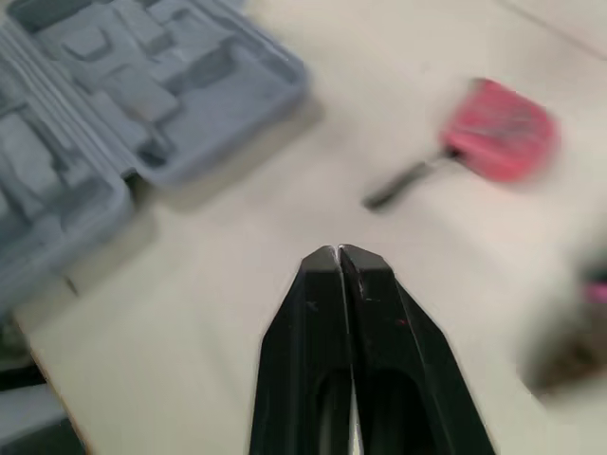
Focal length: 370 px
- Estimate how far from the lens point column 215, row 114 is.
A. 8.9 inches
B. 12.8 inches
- A.
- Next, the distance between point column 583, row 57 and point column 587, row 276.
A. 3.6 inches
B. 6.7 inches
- B.
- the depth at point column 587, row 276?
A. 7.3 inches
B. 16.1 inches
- A.
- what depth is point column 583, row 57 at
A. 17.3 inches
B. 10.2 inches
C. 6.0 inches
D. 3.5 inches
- B.
